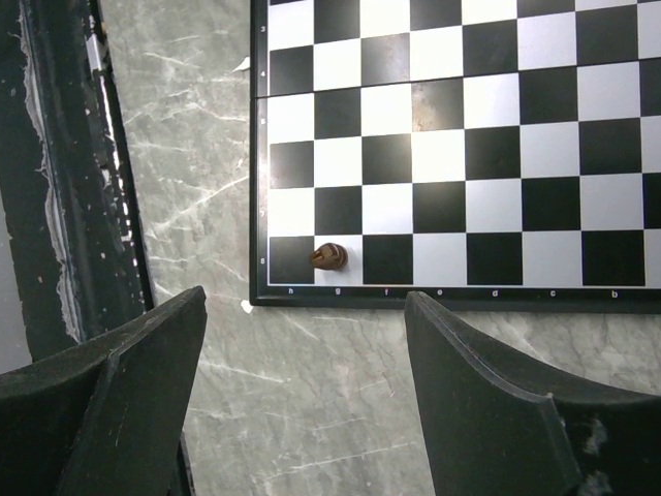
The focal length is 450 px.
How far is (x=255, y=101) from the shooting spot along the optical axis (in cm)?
30.6

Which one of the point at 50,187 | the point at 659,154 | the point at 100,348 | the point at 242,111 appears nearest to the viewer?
the point at 100,348

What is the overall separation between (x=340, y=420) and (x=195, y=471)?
119 millimetres

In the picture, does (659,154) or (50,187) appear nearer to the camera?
(659,154)

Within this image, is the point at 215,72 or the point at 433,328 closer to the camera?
the point at 433,328

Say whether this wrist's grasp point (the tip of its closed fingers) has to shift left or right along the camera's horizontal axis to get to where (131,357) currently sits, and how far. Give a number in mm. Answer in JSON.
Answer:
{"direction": "left", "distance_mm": 32}

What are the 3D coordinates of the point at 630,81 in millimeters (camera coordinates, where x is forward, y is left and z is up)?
(254, -169, 94)

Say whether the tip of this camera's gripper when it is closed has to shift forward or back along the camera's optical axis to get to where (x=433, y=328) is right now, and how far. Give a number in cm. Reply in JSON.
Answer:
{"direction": "back", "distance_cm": 3.9}

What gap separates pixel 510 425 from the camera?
0.214 ft

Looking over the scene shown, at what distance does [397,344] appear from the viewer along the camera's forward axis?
29.6cm

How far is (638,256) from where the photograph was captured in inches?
9.87

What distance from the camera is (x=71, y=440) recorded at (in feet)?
0.23

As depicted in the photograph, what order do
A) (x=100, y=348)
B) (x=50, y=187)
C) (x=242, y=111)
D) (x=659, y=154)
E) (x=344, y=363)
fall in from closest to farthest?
1. (x=100, y=348)
2. (x=659, y=154)
3. (x=344, y=363)
4. (x=242, y=111)
5. (x=50, y=187)

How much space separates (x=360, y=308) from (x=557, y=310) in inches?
4.51

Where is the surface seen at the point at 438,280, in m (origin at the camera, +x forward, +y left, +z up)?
(0.274, -0.066, -0.020)

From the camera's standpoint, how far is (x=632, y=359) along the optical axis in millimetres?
264

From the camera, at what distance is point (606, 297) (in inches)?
9.99

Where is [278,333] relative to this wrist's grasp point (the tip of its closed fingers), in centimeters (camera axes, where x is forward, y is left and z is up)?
(16.5, 2.7, -4.2)

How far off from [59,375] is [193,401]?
0.27 metres

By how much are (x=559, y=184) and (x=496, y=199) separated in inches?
1.40

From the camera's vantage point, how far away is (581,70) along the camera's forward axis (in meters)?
0.26

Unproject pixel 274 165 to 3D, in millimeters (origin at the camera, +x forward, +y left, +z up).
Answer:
(301, 38, 55)

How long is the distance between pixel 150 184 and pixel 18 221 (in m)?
0.13

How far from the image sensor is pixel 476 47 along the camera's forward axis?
27.3 centimetres

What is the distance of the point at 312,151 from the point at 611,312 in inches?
7.93

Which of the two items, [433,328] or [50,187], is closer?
[433,328]

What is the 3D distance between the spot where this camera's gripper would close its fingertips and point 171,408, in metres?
0.05
